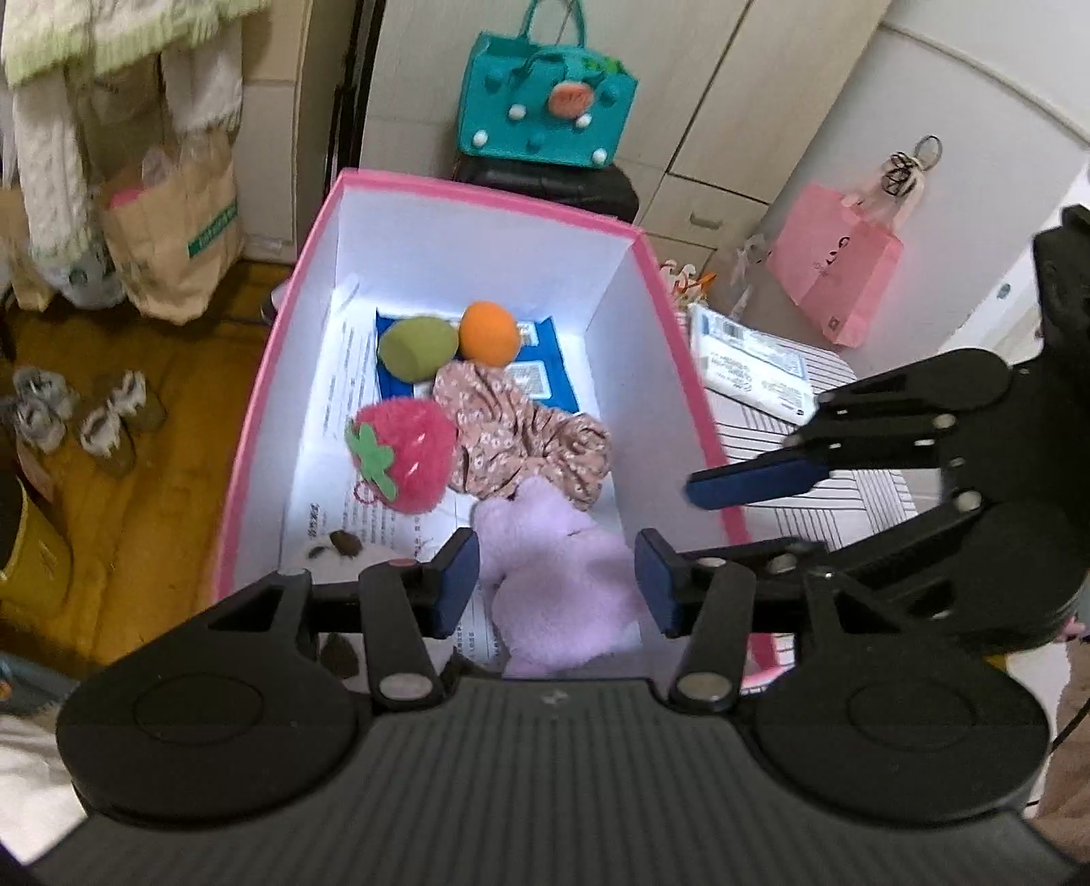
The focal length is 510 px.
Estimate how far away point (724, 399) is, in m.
0.439
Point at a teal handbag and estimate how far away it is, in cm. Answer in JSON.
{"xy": [535, 103], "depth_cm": 76.5}
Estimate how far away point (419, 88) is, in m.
0.845
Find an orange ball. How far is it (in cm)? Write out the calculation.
Location: (490, 339)
Endpoints: (460, 324), (520, 343)
Apparent span = √((520 − 460)² + (343 − 324)²) = 63 px
Real span ≈ 4.2 cm
Distance from the camera = focal length × real span ÷ apparent span = 510 × 4.2 ÷ 63 = 34.0 cm
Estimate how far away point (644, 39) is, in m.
0.824
